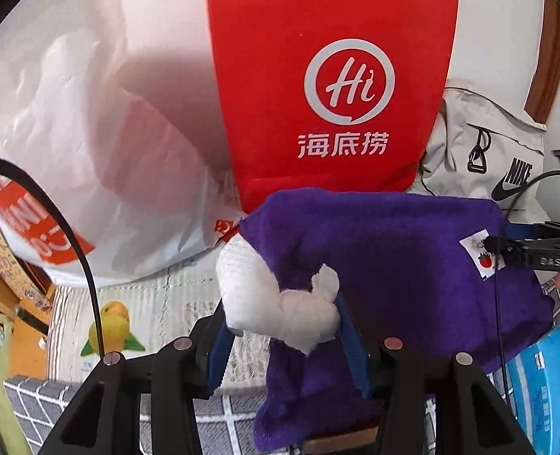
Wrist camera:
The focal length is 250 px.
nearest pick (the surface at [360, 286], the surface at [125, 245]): surface at [125, 245]
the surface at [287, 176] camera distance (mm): 259
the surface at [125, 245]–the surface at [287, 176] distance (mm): 172
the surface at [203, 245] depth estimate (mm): 242
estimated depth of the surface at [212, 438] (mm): 132
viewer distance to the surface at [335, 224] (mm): 265
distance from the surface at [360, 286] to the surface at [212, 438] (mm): 188
